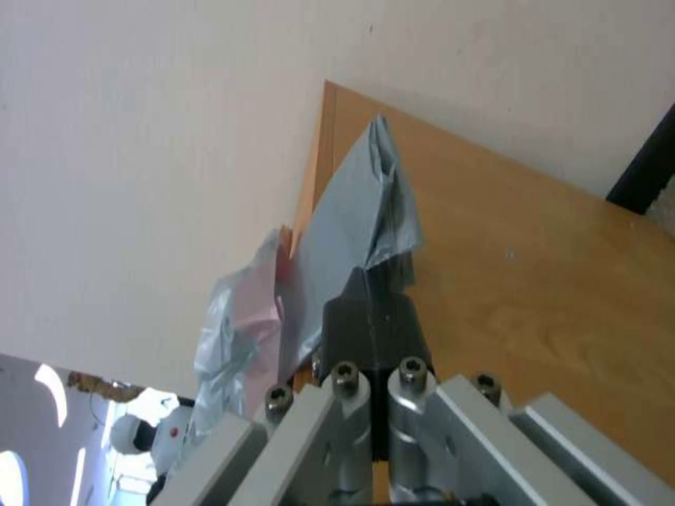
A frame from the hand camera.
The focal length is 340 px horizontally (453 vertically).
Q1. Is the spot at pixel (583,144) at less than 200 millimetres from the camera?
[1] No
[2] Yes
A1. [1] No

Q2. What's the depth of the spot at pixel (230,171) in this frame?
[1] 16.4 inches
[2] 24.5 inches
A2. [1] 16.4 inches

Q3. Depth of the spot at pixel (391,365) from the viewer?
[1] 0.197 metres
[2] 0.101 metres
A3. [2] 0.101 metres

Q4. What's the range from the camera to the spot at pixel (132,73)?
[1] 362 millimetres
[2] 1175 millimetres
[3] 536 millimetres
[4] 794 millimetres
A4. [1] 362 millimetres

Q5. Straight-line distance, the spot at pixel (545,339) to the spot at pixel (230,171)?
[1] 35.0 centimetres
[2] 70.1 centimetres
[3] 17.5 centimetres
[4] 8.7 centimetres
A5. [1] 35.0 centimetres

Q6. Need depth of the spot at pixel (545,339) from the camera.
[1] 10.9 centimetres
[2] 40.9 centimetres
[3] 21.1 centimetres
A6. [3] 21.1 centimetres

